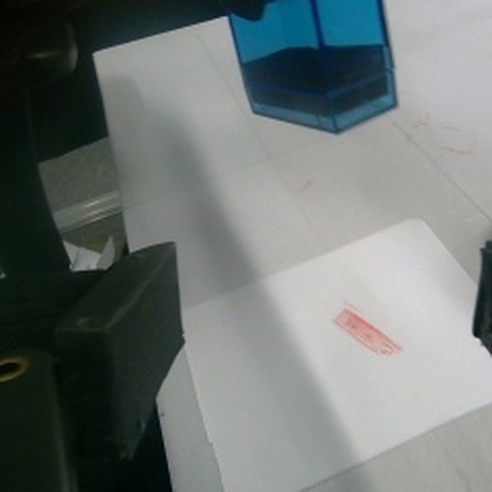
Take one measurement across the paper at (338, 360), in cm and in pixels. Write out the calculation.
Physical span ≈ 10.3 cm
Endpoints: (300, 264), (376, 455)
Span in the image = √((376 − 300)² + (455 − 264)²) = 206 px
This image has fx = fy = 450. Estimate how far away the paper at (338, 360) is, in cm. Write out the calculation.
Depth = focal length × physical span ÷ span in the image = 450 × 10.3 ÷ 206 = 22.5 cm
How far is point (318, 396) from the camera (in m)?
0.20
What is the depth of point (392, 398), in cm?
19.4
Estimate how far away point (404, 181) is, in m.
0.28
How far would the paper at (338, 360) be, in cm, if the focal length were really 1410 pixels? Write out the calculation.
Depth = focal length × physical span ÷ span in the image = 1410 × 10.3 ÷ 206 = 70.5 cm
